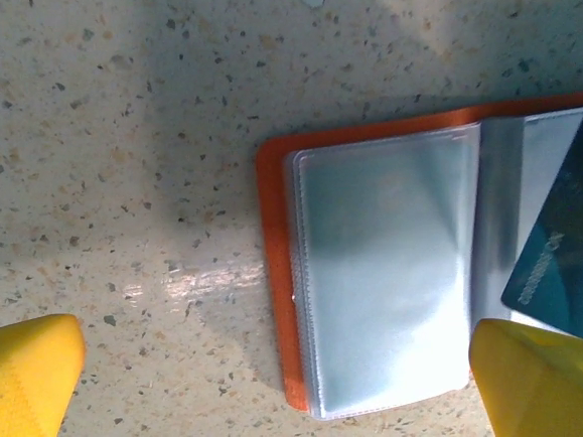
**For the next grasp on the teal credit card, shift left or shift right?**
right

**how far ahead of the gripper tips is the teal credit card along its axis
No need to be exact.**
2 cm

